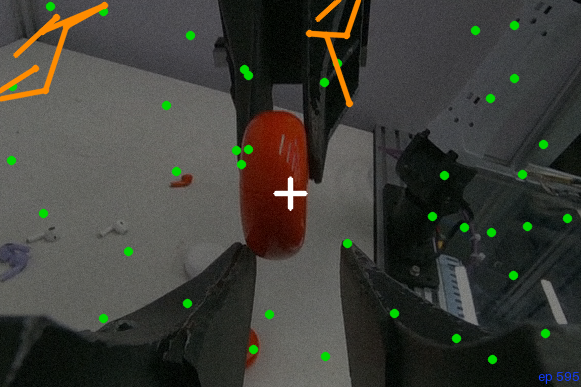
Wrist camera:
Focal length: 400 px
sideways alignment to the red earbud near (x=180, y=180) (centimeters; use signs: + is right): -16
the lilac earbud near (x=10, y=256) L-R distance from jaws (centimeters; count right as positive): -29
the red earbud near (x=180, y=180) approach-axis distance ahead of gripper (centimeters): 29
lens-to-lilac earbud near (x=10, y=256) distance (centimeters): 40
